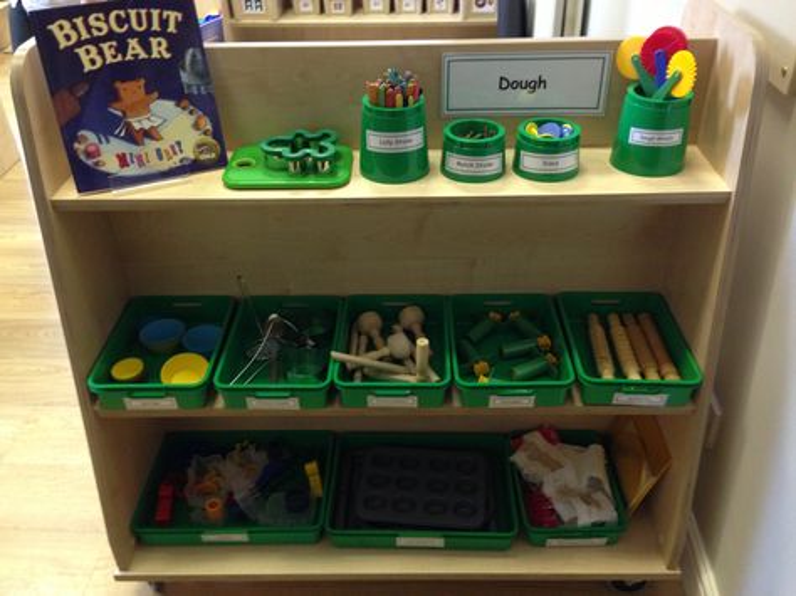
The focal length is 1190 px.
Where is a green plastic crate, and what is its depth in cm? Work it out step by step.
Location: (244, 528)
Edges: (136, 507), (329, 469)
Size in the image = sqrt((329 - 136)^2 + (507 - 469)^2) = 197 px
Physical size ≈ 35.6 cm
Distance from the camera = focal length * physical size / size in the image = 1190 * 35.6 / 197 = 215.0 cm
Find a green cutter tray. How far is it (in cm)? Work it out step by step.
Location: (291, 162)
Edges: (224, 172), (353, 156)
Size in the image = sqrt((353 - 224)^2 + (172 - 156)^2) = 130 px
Physical size ≈ 19.1 cm
Distance from the camera = focal length * physical size / size in the image = 1190 * 19.1 / 130 = 174.8 cm
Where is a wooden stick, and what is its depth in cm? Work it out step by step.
Location: (368, 363)
Edges: (329, 355), (408, 371)
Size in the image = sqrt((408 - 329)^2 + (371 - 355)^2) = 81 px
Physical size ≈ 12.8 cm
Distance from the camera = focal length * physical size / size in the image = 1190 * 12.8 / 81 = 188.0 cm
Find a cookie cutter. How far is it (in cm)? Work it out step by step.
Location: (301, 151)
Edges: (264, 153), (336, 150)
Size in the image = sqrt((336 - 264)^2 + (153 - 150)^2) = 72 px
Physical size ≈ 10.6 cm
Distance from the camera = focal length * physical size / size in the image = 1190 * 10.6 / 72 = 175.2 cm
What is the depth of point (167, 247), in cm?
198.9
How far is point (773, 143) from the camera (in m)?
1.747
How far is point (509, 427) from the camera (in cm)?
224.4
